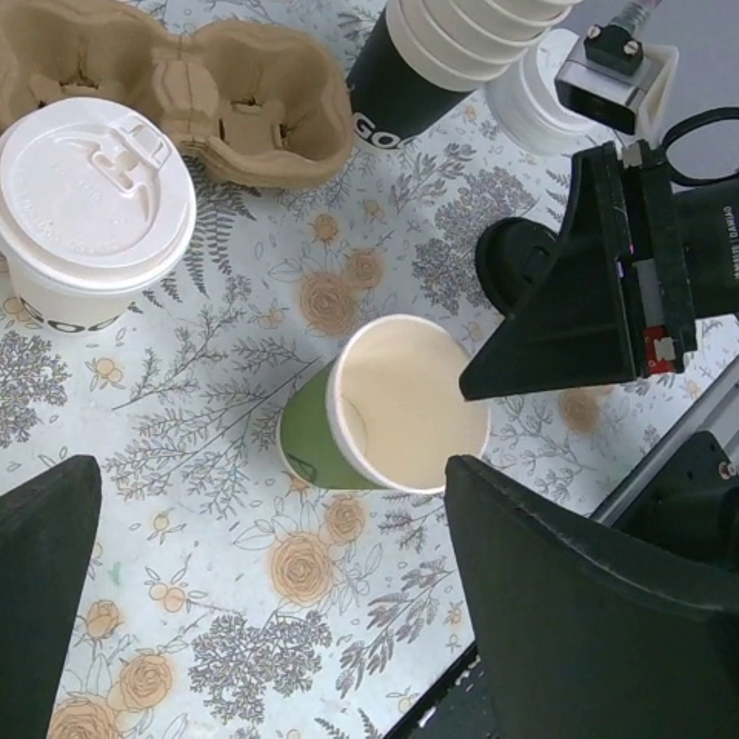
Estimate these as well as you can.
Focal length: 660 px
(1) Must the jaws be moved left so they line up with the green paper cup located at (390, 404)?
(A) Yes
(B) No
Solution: B
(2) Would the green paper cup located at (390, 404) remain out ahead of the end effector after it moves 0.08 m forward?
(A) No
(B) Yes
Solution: B
